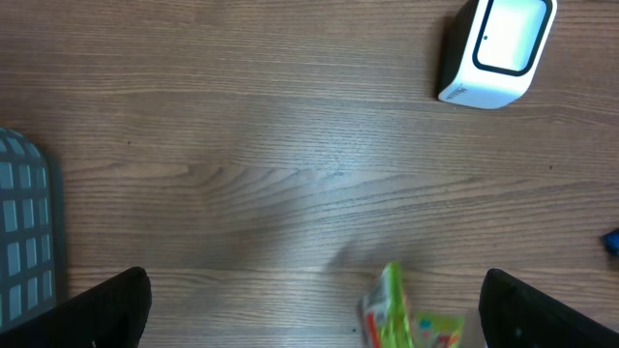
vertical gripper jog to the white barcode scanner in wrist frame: 2.5 in up
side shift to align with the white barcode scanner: 8.1 in right
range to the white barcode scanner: 13.3 in
